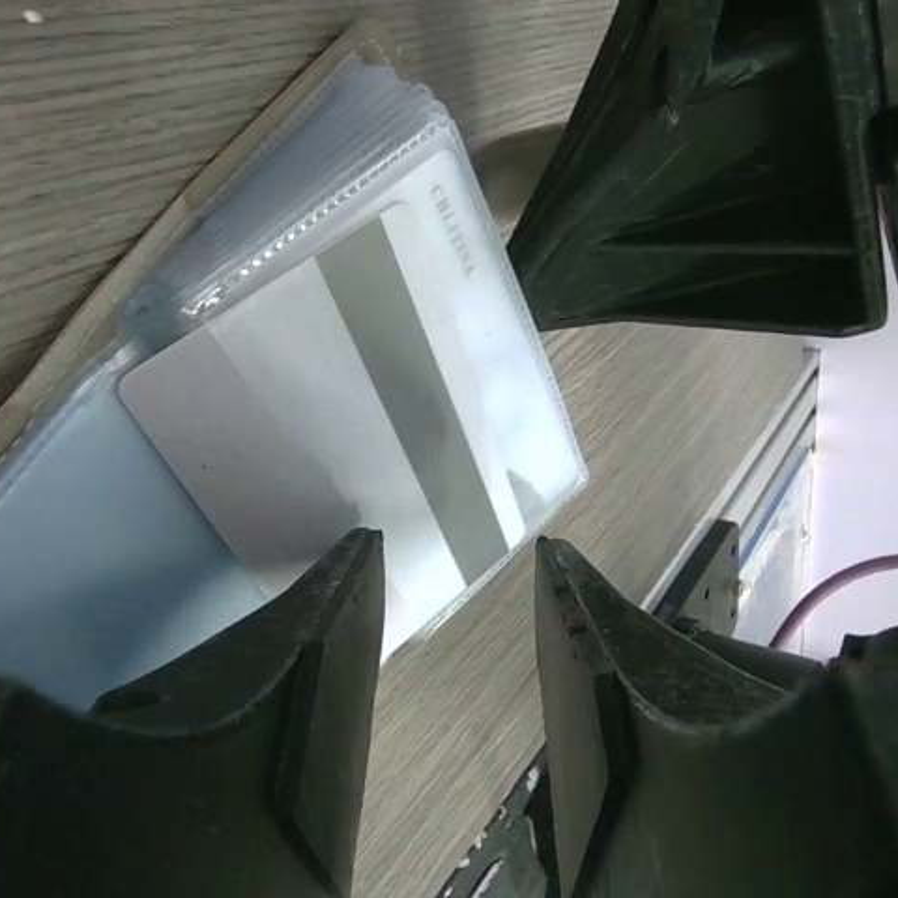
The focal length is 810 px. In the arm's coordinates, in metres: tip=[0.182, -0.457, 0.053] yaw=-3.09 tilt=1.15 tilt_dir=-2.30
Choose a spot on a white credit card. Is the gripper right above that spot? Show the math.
White credit card: at (307, 410)
Spot straight below the gripper: (413, 543)
Error right in the picture ≈ -0.025 m
Error up in the picture ≈ 0.027 m
Picture right, in the arm's axes = (cos(yaw), sin(yaw)) = (cos(-3.09), sin(-3.09)) = (-0.999, -0.052)
Picture up, in the arm's axes = (-sin(yaw), cos(yaw)) = (0.052, -0.999)
Move = error right × picture right + error up × picture up = -0.025 × (-0.999, -0.052) + 0.027 × (0.052, -0.999) = (0.026, -0.026) m
Target = tip + move = (0.182, -0.457) + (0.026, -0.026) = (0.208, -0.483) m
Distance to move = √(0.026² + (-0.026)²) = 0.037 m
Lined up (within 0.02 m)? 0.037 ≥ 0.02, so no
